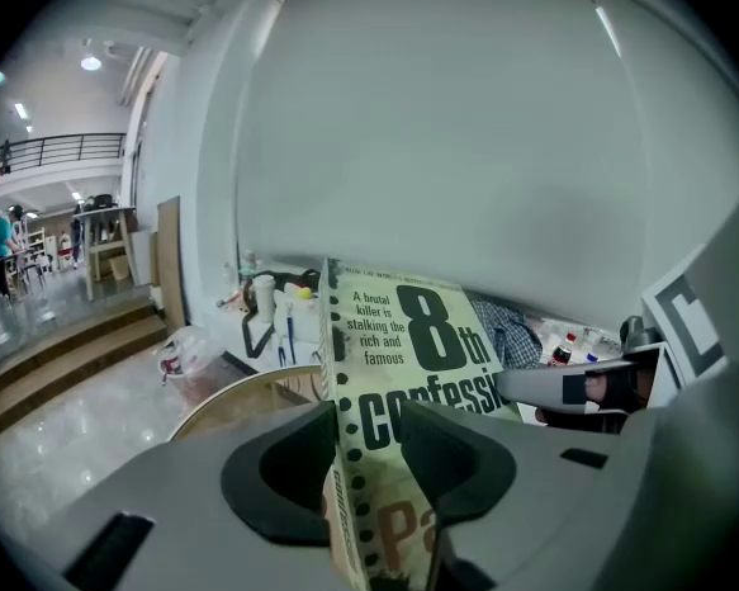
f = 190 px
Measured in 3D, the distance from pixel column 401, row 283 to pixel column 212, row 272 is one thousand two hundred nine millimetres.
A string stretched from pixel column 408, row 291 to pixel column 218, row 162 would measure one thousand two hundred sixty-four millimetres.
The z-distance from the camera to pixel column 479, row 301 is five hundred forty-eight millimetres.
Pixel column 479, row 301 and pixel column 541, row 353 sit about two hundred seventy-seven millimetres from each other.
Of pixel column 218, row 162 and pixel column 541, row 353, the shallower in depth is pixel column 541, row 353.
